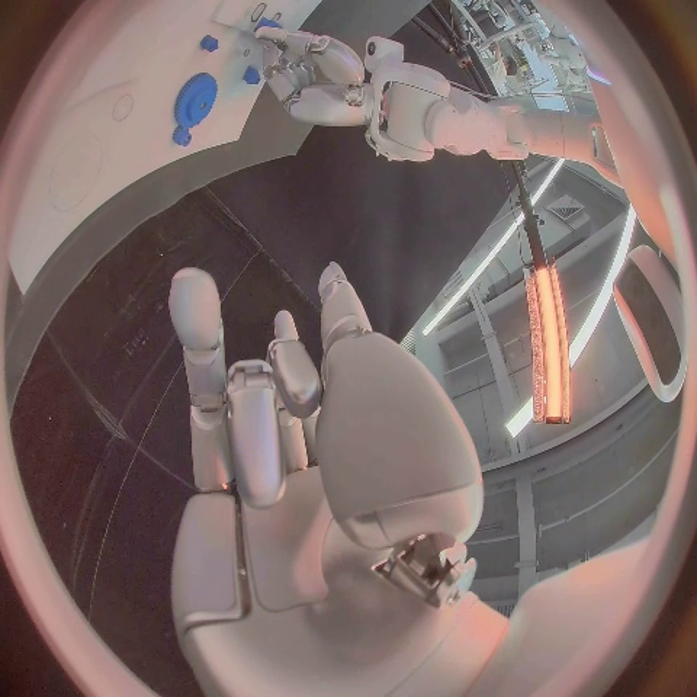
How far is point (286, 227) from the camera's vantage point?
0.861 m

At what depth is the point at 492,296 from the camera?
8.521 ft

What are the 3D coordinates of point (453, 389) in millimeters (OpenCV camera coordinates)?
(1666, 505, 2600)

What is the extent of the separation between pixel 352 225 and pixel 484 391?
2.523m

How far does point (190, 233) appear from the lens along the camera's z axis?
601mm

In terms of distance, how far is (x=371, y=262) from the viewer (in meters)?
1.073

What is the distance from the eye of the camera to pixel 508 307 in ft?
7.372

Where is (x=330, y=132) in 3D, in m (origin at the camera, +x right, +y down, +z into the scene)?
(-0.049, -0.763, 0.669)

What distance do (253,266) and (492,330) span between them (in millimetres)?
2589

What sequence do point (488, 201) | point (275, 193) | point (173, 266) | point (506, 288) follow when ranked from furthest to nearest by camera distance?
point (506, 288) > point (488, 201) > point (275, 193) > point (173, 266)

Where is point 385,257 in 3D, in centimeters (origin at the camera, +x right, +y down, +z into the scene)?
(25.6, -41.7, 107.3)

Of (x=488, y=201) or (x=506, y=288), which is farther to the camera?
(x=506, y=288)

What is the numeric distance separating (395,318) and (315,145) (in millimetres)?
974

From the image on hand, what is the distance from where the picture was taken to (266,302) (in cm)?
83.0

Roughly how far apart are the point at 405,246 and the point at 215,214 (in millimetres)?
1004

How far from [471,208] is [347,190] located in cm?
82.8

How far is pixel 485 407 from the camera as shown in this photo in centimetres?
215.6

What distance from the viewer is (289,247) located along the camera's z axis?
3.015ft

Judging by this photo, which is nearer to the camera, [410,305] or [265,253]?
[265,253]

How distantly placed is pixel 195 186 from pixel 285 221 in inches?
25.38

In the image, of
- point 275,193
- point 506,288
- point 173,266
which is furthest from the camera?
point 506,288

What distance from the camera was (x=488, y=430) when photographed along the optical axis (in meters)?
2.006

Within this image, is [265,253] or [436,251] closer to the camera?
[265,253]
